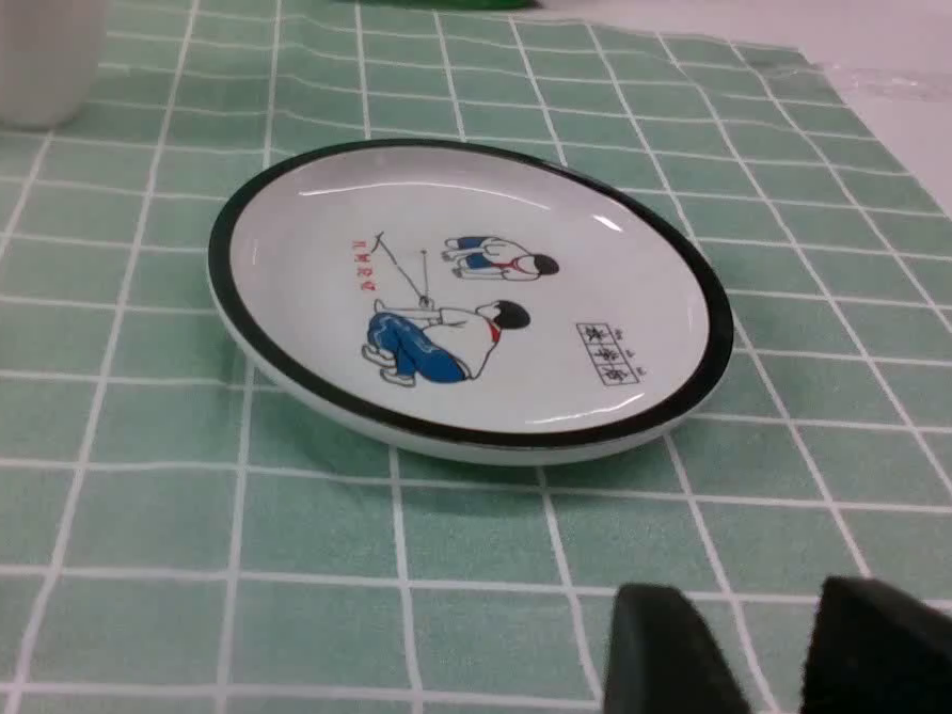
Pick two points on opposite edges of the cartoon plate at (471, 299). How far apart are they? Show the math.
Real span ≈ 19.0 cm
Edges: (207, 255), (731, 351)
Span in pixels = √((731 − 207)² + (351 − 255)²) = 533 px
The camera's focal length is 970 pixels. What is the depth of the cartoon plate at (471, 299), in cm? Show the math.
Depth = focal length × real span ÷ span in pixels = 970 × 19.0 ÷ 533 = 34.6 cm
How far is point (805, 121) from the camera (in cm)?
54.3
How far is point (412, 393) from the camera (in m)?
0.33
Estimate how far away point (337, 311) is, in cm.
36.2
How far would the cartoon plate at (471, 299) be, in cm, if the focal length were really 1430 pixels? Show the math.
Depth = focal length × real span ÷ span in pixels = 1430 × 19.0 ÷ 533 = 51.0 cm
